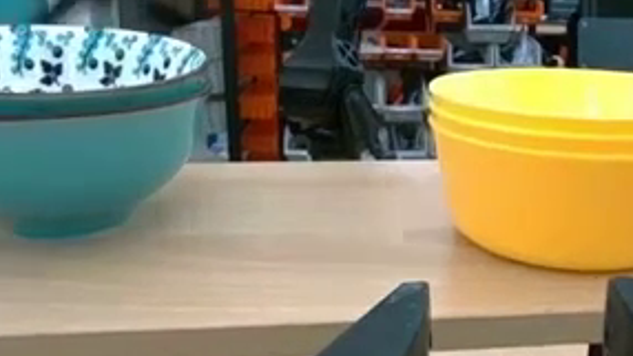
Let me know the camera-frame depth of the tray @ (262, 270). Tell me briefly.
That's 265 mm.
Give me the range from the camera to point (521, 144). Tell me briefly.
Point (521, 144) sits about 240 mm away.
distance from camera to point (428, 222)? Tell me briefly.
That's 308 mm.
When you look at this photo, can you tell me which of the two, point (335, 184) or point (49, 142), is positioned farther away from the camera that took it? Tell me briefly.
That would be point (335, 184).
